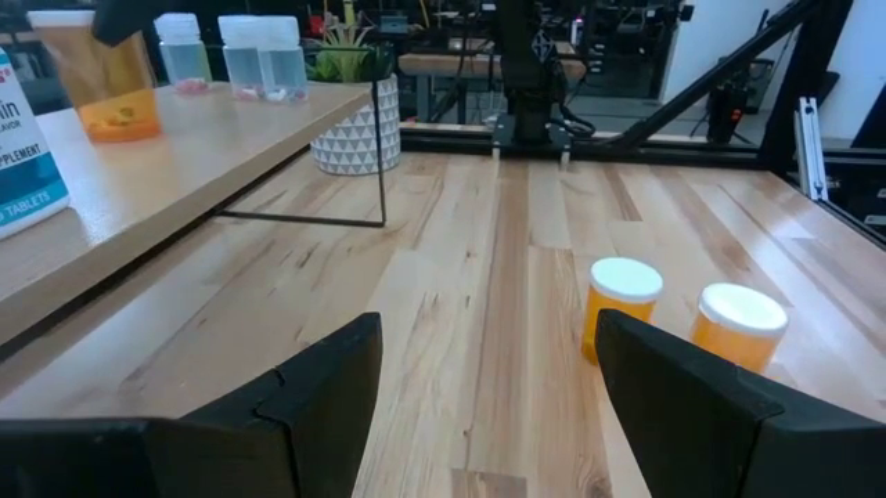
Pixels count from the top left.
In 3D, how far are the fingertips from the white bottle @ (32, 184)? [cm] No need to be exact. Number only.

17

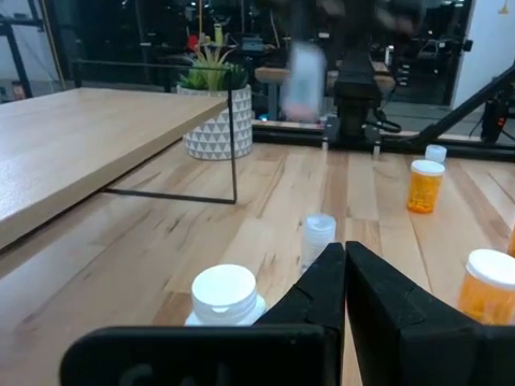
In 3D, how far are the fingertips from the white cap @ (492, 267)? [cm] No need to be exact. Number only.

21

